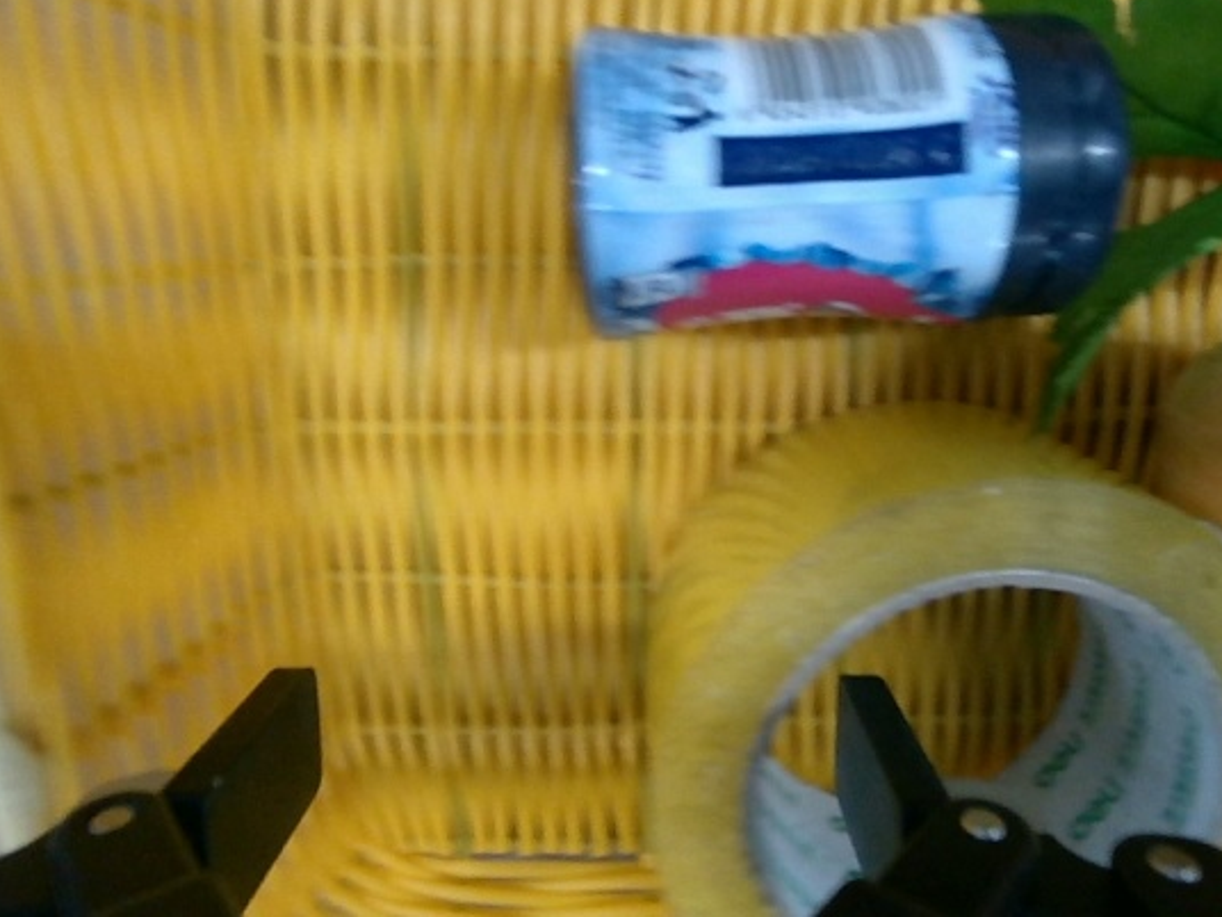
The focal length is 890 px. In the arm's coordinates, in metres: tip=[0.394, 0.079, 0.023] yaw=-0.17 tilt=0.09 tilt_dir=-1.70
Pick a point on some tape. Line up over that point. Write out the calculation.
Tape: at (1188, 728)
Spot straight below the gripper: (591, 626)
Gap right in the image ≈ 0.105 m
Gap up in the image ≈ 0.000 m
Image right, in the arm's axes = (cos(yaw), sin(yaw)) = (cos(-0.17), sin(-0.17)) = (0.986, -0.169)
Image up, in the arm's axes = (-sin(yaw), cos(yaw)) = (0.169, 0.986)
Move = gap right × image right + gap up × image up = 0.105 × (0.986, -0.169) + 0.000 × (0.169, 0.986) = (0.104, -0.018) m
Target = tip + move = (0.394, 0.079) + (0.104, -0.018) = (0.498, 0.061) m
Length of the move = √(0.104² + (-0.018)²) = 0.106 m
Lined up to begin with (within 0.02 m)? 0.106 ≥ 0.02, so no
